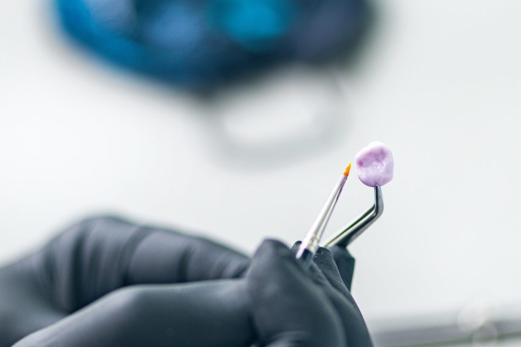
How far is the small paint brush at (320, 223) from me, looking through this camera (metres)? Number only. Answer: 0.224
